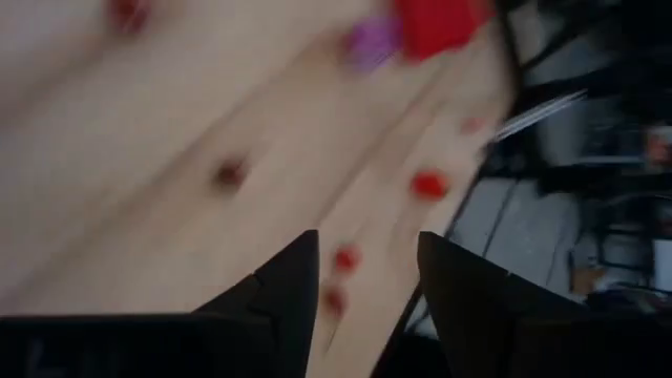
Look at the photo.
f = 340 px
Comparing the spot at (171, 112) with the spot at (475, 116), the nearer to the camera is the spot at (171, 112).
The range from the camera to the spot at (26, 206) is 7.2 inches.
The distance from the camera to the spot at (529, 82) is 26.9 inches.
The 3D distance between the spot at (416, 89) and the spot at (360, 81) comes to 4.0 inches.
The Euclidean distance from the spot at (171, 112) to the spot at (26, 206) measures 3.7 inches.
Relative to the camera, the spot at (416, 89) sits at a depth of 16.6 inches.
The z-distance from the camera to the spot at (360, 81) is 13.9 inches.
